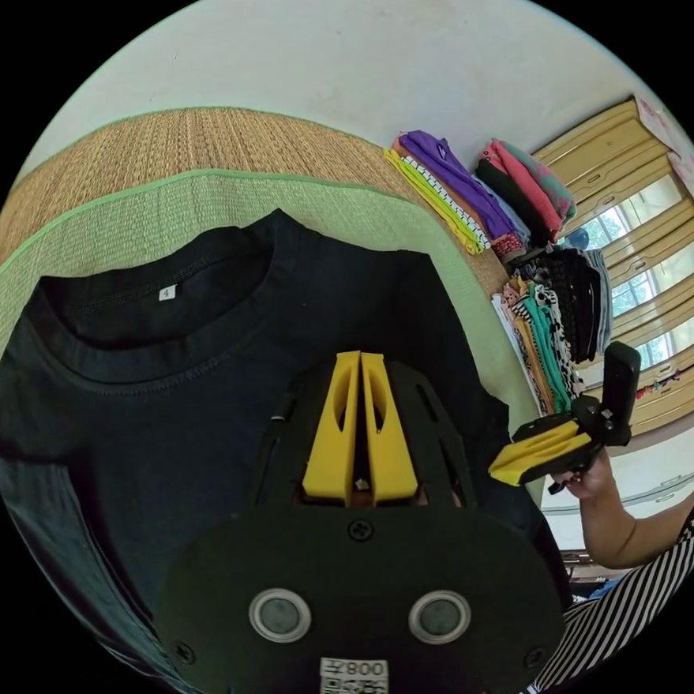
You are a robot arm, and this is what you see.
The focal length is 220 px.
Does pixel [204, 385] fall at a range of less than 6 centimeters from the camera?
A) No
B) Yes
A
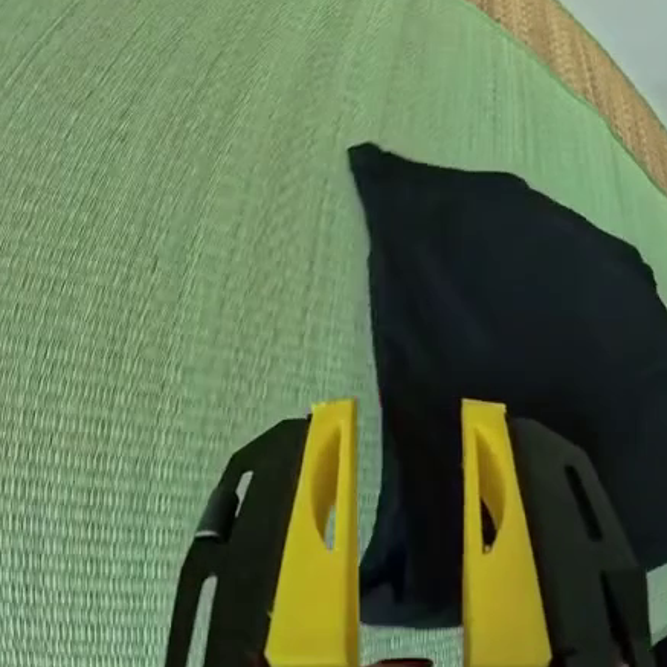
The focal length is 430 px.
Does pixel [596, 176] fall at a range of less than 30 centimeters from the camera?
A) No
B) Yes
A
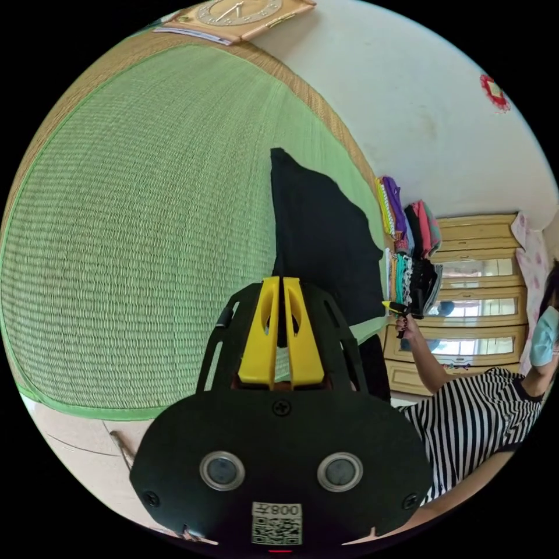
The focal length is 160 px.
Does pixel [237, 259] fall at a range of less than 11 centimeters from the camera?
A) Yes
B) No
B
